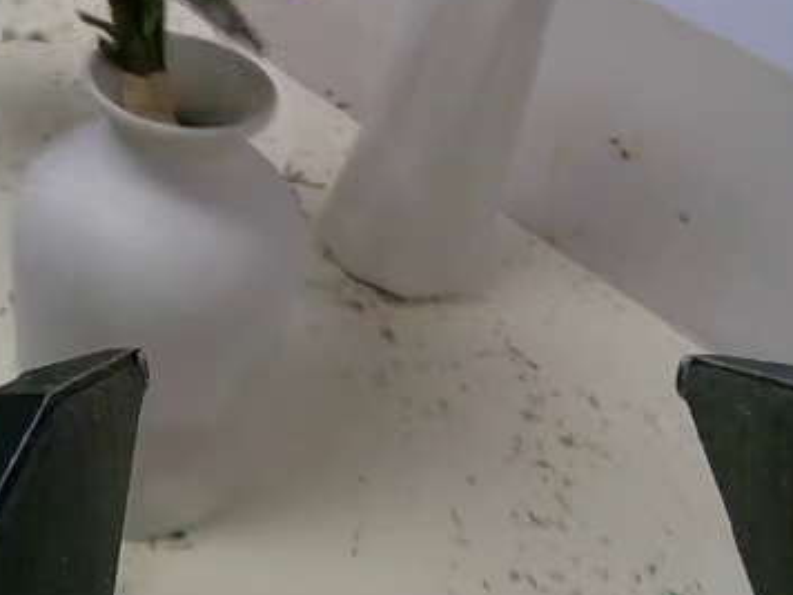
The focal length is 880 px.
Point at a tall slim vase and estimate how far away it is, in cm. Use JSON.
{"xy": [415, 199], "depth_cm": 35.5}
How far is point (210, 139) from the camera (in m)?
0.197
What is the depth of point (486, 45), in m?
0.321
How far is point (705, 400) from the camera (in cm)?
10.0
